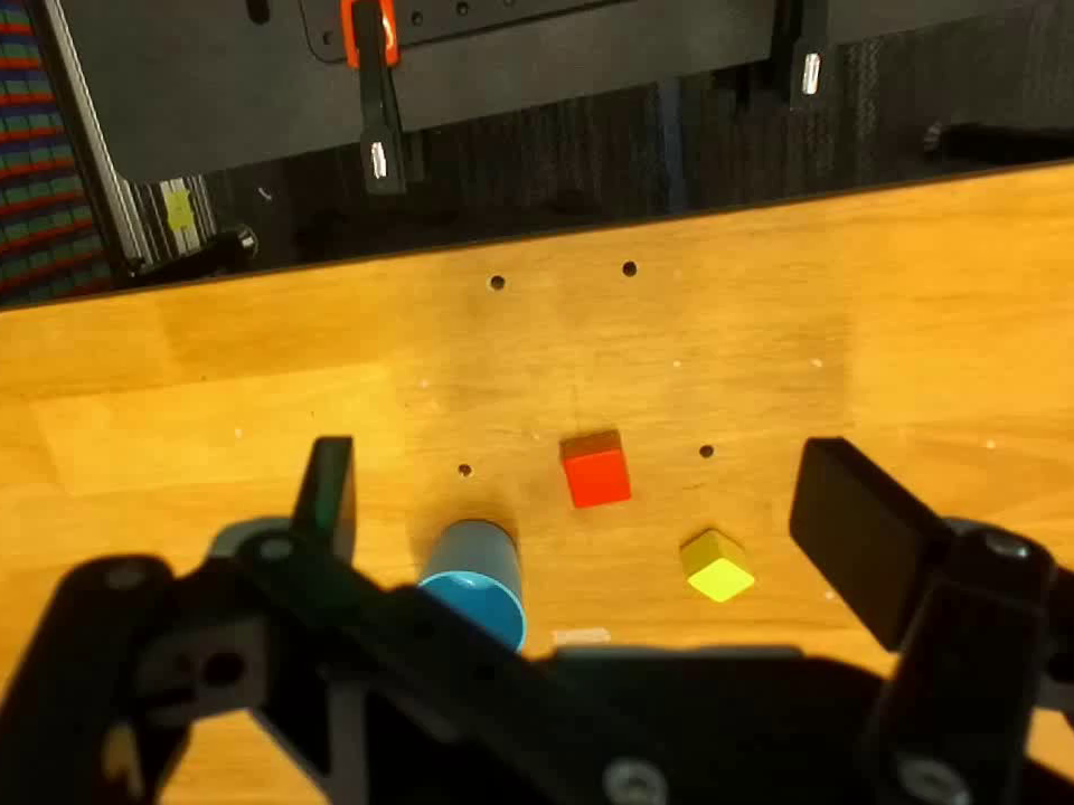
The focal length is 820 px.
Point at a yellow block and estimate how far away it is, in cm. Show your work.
Location: (718, 567)
Endpoints: (698, 533), (730, 598)
Apparent size = √((730 - 698)² + (598 - 533)²) = 72 px
Physical size ≈ 4.6 cm
Distance from the camera = focal length · physical size / apparent size = 820 · 4.6 / 72 = 52.4 cm
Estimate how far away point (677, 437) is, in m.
0.531
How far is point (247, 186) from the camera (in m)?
1.268
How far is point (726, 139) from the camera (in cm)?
115.8
